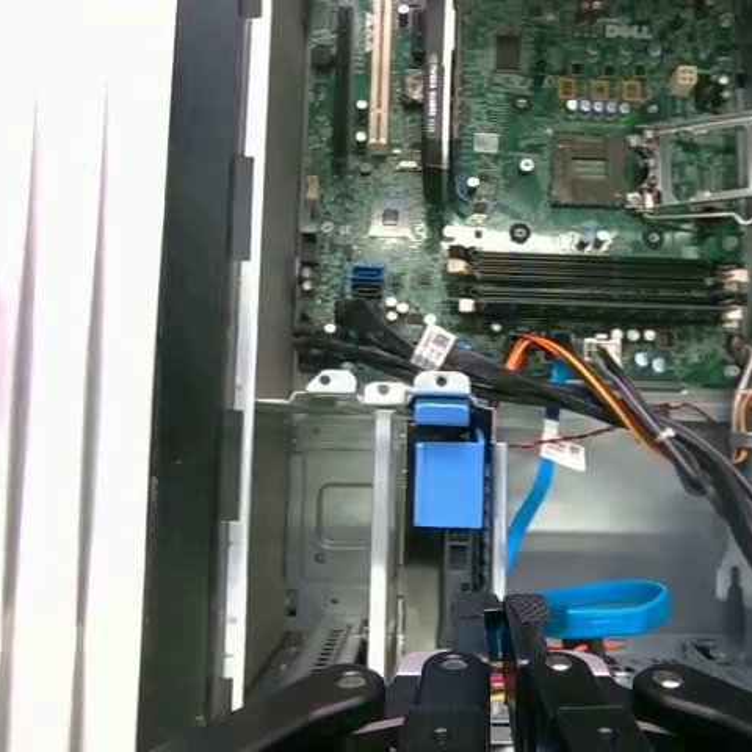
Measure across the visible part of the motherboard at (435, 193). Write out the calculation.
Actual span ≈ 19.8 cm
Opposite edges: (303, 193), (661, 193)
Span in pixels = 661 − 303 = 358 px
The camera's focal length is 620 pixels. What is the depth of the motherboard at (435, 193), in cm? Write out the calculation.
Distance from the camera = focal length × actual span / span in pixels = 620 × 19.8 / 358 = 34.3 cm
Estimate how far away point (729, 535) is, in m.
0.294
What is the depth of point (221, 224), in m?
0.178
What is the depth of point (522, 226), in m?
0.341
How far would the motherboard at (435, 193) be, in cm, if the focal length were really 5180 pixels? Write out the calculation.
Distance from the camera = focal length × actual span / span in pixels = 5180 × 19.8 / 358 = 286.5 cm
